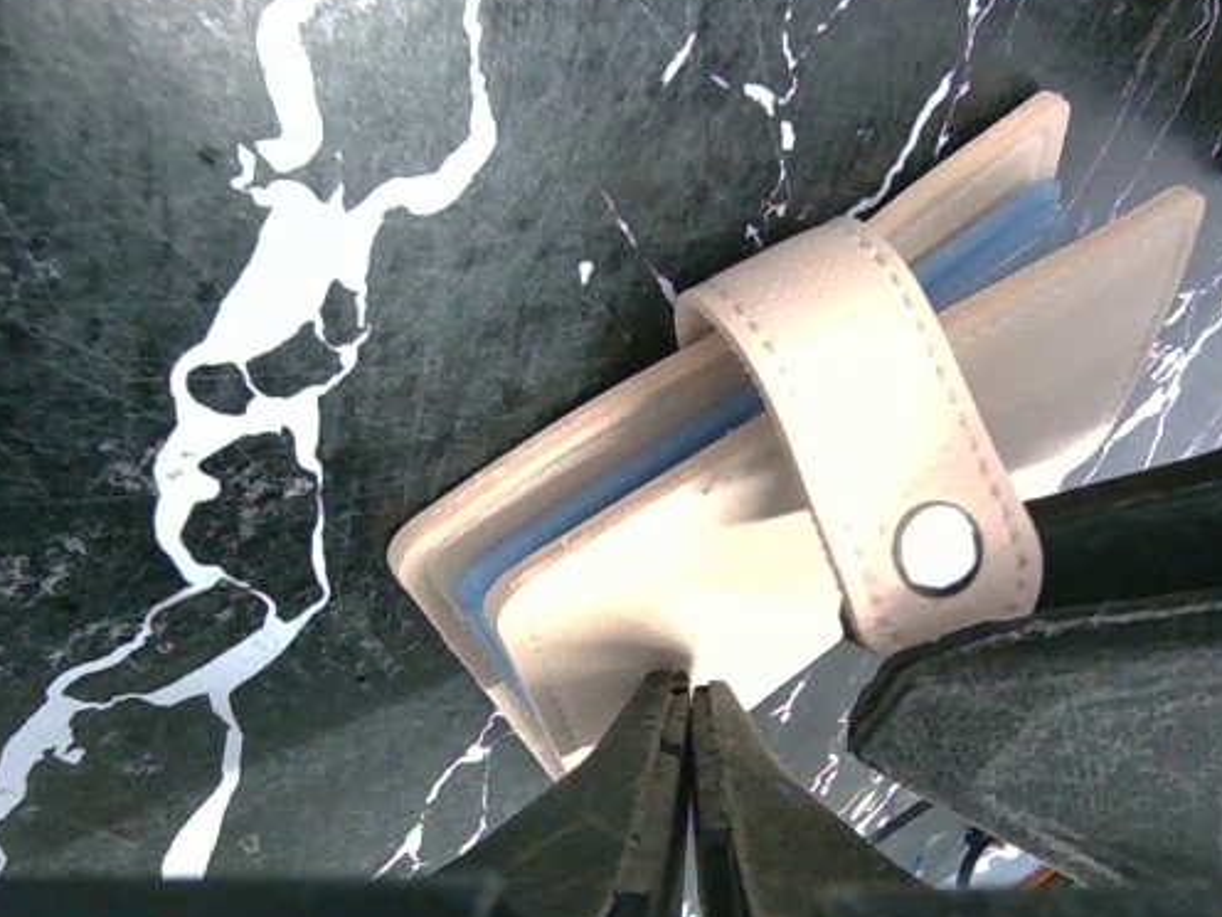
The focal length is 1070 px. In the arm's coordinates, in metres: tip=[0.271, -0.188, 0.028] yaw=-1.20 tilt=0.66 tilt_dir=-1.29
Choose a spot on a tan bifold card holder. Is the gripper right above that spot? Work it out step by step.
Tan bifold card holder: pixel (723, 523)
Spot straight below the gripper: (611, 610)
Offset right in the image ≈ 0.006 m
Offset up in the image ≈ 0.032 m
Image right, in the arm's axes = (cos(yaw), sin(yaw)) = (cos(-1.20), sin(-1.20)) = (0.362, -0.932)
Image up, in the arm's axes = (-sin(yaw), cos(yaw)) = (0.932, 0.362)
Move = offset right × image right + offset up × image up = 0.006 × (0.362, -0.932) + 0.032 × (0.932, 0.362) = (0.032, 0.006) m
Goal = tip + move = (0.271, -0.188) + (0.032, 0.006) = (0.303, -0.182) m
Length of the move = √(0.032² + 0.006²) = 0.033 m
Lined up (within 0.02 m)? 0.033 ≥ 0.02, so no
